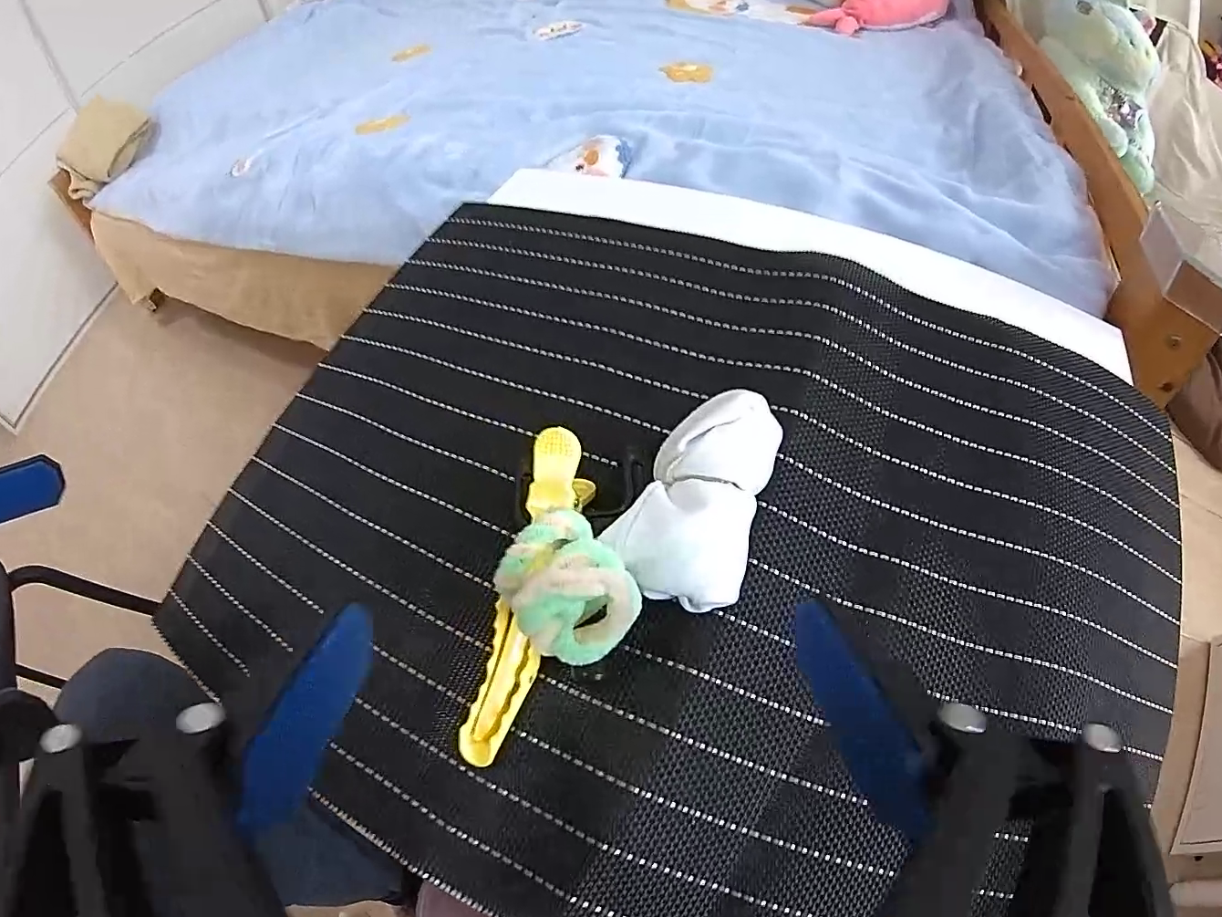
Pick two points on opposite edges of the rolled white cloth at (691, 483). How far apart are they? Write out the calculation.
True span ≈ 6.3 cm
Edge pixels: (660, 599), (716, 394)
Span in pixels = sqrt((716 - 660)^2 + (599 - 394)^2) = 213 px
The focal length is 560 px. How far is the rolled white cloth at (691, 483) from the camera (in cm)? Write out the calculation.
Distance from the camera = focal length * true span / span in pixels = 560 * 6.3 / 213 = 16.6 cm
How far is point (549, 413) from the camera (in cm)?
22.5
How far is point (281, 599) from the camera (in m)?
0.200
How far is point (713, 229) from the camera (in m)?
0.274
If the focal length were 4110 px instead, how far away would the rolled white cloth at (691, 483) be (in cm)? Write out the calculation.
Distance from the camera = focal length * true span / span in pixels = 4110 * 6.3 / 213 = 121.6 cm
